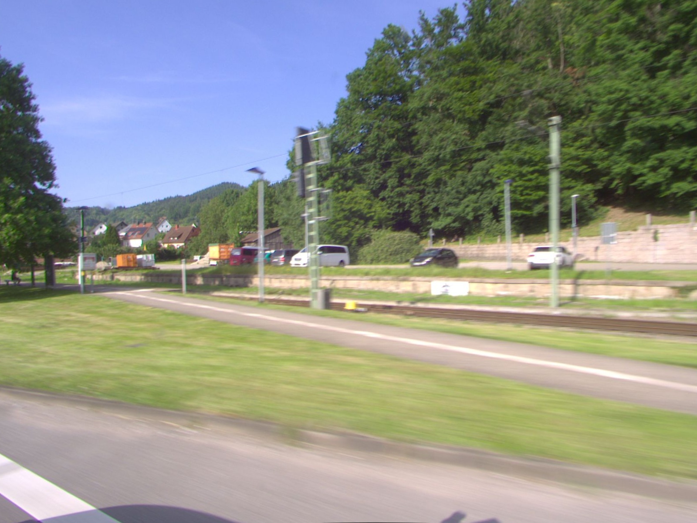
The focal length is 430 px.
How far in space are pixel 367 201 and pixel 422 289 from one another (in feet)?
97.5

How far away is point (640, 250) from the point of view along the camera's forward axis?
34.2 meters

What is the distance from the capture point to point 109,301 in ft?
58.8

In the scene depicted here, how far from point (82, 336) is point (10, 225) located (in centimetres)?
1622

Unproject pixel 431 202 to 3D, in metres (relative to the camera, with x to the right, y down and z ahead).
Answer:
(11.24, -7.60, 57.31)

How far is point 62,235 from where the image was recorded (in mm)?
25023

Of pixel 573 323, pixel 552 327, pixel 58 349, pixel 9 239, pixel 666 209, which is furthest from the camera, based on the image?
pixel 666 209

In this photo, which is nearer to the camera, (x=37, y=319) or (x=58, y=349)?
(x=58, y=349)

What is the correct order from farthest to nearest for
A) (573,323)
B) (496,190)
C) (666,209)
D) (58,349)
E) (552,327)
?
1. (496,190)
2. (666,209)
3. (573,323)
4. (552,327)
5. (58,349)

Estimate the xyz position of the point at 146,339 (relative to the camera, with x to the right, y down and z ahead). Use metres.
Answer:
(-4.25, 1.58, 9.27)

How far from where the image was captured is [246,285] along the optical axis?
33.8 m

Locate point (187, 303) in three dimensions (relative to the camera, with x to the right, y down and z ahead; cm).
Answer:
(-599, 150, 1637)

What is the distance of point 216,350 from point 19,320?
9.16 m

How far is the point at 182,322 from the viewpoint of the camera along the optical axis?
11.4 metres

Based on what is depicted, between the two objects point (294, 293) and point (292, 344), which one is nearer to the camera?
point (292, 344)

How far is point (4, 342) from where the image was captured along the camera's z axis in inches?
356

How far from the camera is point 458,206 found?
53061 millimetres

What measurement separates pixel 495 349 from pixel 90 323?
10592 millimetres

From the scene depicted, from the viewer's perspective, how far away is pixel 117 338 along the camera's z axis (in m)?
9.43

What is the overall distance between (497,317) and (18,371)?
13.8 meters

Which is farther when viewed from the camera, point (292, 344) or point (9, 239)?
point (9, 239)

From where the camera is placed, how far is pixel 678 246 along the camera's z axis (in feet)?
105

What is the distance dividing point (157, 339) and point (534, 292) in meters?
17.0
